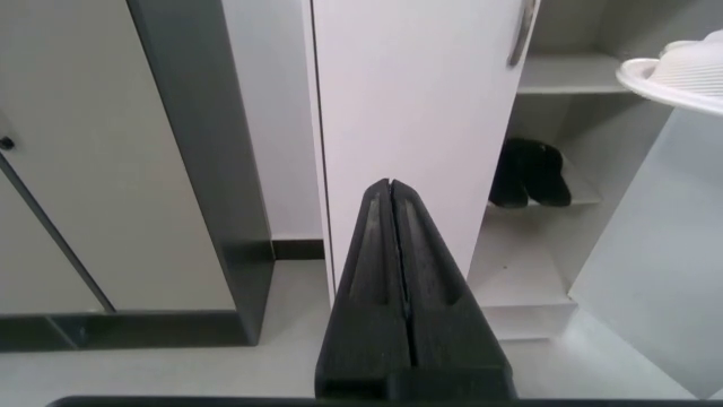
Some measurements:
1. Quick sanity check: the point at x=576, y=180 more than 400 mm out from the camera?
yes
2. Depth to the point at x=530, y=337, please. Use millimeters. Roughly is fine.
It's roughly 772 mm from the lens.
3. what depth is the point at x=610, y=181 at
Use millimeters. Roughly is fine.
Roughly 591 mm.
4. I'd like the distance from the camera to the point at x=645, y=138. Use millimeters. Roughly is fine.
Roughly 516 mm.
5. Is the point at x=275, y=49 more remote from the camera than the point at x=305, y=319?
no
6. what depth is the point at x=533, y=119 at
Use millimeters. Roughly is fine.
730 mm.
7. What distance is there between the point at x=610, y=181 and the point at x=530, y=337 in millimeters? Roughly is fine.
Roughly 361 mm.
